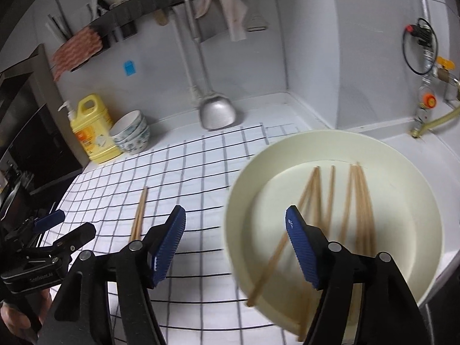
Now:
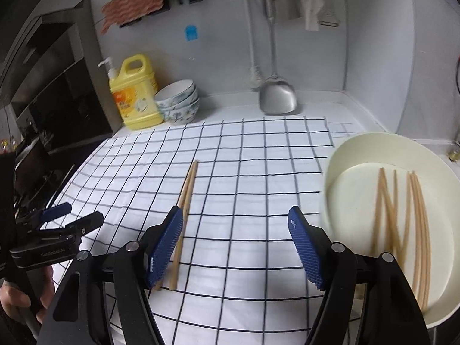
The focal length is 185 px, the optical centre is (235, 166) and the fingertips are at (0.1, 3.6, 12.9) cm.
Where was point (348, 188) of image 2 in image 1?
[275, 195]
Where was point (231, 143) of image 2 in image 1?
[175, 165]
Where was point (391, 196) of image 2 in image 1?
[326, 194]
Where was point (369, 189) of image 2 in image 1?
[298, 192]
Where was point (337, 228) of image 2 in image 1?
[258, 236]
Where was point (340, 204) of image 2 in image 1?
[264, 213]
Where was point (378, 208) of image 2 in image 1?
[308, 210]
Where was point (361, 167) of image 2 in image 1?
[292, 170]
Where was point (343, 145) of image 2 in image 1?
[263, 153]
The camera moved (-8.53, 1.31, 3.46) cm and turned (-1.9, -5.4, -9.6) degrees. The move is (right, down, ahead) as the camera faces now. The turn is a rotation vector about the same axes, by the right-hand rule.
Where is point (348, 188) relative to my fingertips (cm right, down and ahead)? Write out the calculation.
Match in image 1: (275, 195)
Lens distortion: too large to triangulate
Estimated depth ≈ 22.8 cm
Right of the camera ≈ 16.2 cm
Down from the camera ≈ 3.1 cm
Offset = (right, down, depth) − fingertips = (16.2, 3.1, 22.8) − (0.1, 3.6, 12.9) = (16.1, -0.5, 9.9) cm
Between the fingers? no
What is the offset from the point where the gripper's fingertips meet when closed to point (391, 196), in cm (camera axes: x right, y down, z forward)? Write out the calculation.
Match in image 1: (326, 194)
Lens distortion: too large to triangulate
Estimated depth ≈ 20.1 cm
Right of the camera ≈ 23.4 cm
Down from the camera ≈ 4.4 cm
Offset = (right, down, depth) − fingertips = (23.4, 4.4, 20.1) − (0.1, 3.6, 12.9) = (23.3, 0.8, 7.2) cm
Between the fingers? no
